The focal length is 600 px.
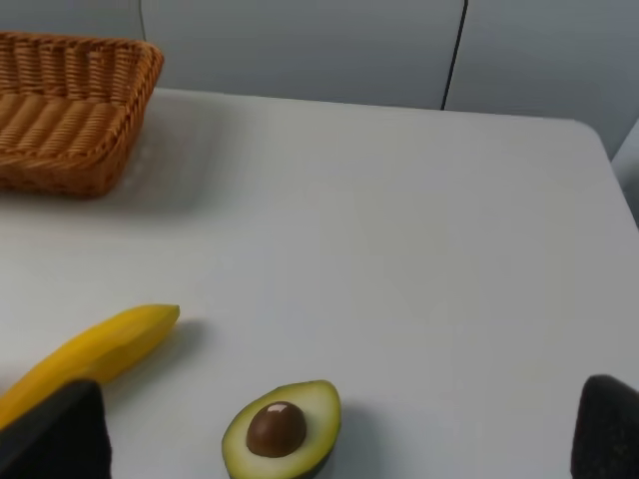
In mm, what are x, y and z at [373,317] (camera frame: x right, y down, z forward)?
(45, 58, 473)

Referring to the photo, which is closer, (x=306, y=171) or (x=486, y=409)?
(x=486, y=409)

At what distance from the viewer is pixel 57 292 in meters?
0.468

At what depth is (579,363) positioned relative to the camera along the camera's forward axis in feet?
1.504

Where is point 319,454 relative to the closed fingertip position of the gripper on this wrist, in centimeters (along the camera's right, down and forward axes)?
(-0.4, 9.4, 23.8)

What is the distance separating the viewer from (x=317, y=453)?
1.175 feet

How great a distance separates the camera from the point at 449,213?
22.13 inches

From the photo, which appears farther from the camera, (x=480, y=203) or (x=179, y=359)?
(x=480, y=203)

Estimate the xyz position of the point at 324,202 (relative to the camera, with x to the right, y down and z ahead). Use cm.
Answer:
(0.7, -3.9, 55.9)

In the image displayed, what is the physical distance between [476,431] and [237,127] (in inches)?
14.98

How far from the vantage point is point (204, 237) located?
0.519 metres

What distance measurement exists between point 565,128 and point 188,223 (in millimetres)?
424

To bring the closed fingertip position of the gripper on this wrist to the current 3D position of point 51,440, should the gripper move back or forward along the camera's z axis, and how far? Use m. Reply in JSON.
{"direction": "back", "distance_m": 0.023}

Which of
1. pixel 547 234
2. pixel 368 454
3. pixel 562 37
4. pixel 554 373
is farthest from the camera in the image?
pixel 562 37

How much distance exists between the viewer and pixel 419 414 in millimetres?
420

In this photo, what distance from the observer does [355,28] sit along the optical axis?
0.732 metres

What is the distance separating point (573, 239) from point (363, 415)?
0.270 m

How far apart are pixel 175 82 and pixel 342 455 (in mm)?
579

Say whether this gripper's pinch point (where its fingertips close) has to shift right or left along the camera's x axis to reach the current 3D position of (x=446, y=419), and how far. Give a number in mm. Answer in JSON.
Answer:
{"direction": "right", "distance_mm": 85}

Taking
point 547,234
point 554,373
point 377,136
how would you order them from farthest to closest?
point 377,136 → point 547,234 → point 554,373

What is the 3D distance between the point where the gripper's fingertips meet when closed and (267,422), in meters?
0.249

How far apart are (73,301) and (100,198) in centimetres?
11.6

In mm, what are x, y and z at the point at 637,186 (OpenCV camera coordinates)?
(409, -74, 776)

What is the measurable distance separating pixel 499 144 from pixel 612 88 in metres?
0.234

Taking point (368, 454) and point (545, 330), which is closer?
point (368, 454)

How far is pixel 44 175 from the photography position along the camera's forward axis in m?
0.497

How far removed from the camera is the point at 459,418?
420 millimetres
